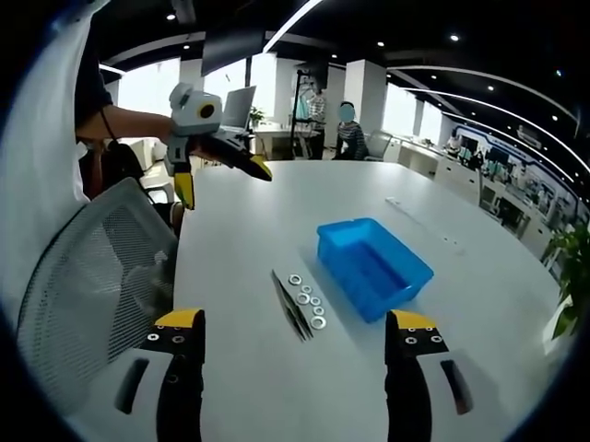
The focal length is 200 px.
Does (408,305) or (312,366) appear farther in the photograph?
(408,305)

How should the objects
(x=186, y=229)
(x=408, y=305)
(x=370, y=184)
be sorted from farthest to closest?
(x=370, y=184) > (x=186, y=229) > (x=408, y=305)

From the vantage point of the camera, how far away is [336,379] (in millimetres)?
157

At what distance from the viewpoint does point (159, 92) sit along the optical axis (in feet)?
8.13

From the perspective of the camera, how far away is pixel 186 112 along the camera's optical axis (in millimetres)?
208

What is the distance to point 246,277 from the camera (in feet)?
0.92

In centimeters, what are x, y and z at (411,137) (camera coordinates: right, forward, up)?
(312.2, 423.0, 239.9)

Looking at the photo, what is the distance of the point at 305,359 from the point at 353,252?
214 mm

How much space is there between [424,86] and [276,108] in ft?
13.54

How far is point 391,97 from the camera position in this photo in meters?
3.71

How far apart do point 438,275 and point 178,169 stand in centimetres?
47.7

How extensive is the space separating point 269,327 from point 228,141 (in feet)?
0.92

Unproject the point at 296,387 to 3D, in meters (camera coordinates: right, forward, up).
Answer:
(0.000, 0.150, -0.167)

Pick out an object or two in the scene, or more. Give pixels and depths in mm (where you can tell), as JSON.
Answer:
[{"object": "washers", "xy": [307, 297], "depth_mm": 256}, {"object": "mesh chair", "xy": [98, 296]}]

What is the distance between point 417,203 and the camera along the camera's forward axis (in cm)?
57.7

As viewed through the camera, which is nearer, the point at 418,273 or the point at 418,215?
the point at 418,273

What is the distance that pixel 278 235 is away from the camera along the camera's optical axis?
1.240 feet

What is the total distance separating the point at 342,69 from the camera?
3523 mm
